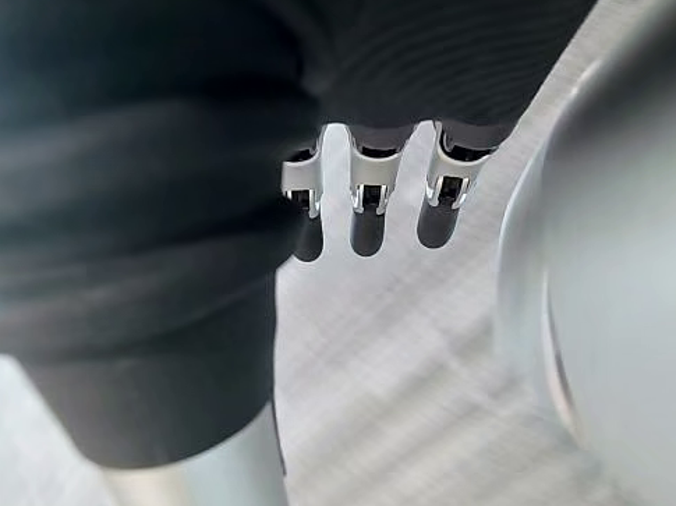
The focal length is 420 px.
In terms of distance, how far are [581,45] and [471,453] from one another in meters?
0.56

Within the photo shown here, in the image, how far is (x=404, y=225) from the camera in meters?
0.68

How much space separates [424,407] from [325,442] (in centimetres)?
20.0

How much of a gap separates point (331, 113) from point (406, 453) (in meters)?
0.64

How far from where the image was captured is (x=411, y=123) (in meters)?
0.10

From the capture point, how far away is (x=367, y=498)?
2.127 feet

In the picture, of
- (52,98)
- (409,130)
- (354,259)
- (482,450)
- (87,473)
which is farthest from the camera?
(87,473)

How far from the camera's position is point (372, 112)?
0.299ft

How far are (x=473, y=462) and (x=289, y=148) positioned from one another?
62.4cm

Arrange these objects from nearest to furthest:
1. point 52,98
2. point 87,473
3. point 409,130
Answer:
point 52,98 → point 409,130 → point 87,473

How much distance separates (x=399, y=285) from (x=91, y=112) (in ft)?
2.11

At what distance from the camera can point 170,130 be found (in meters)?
0.05

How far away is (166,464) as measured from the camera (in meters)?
0.06

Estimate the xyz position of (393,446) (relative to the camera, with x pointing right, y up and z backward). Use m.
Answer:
(0.087, -0.303, -0.636)

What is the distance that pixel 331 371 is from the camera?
2.363 ft

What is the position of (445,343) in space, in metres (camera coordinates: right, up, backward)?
(0.159, -0.135, -0.615)

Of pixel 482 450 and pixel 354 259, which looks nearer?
pixel 482 450

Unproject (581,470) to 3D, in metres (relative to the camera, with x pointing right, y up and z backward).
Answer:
(0.300, -0.267, -0.495)

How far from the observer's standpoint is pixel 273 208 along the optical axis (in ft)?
0.20

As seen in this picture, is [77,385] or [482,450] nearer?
[77,385]

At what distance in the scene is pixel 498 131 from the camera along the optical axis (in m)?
0.12

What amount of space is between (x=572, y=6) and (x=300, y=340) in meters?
0.73
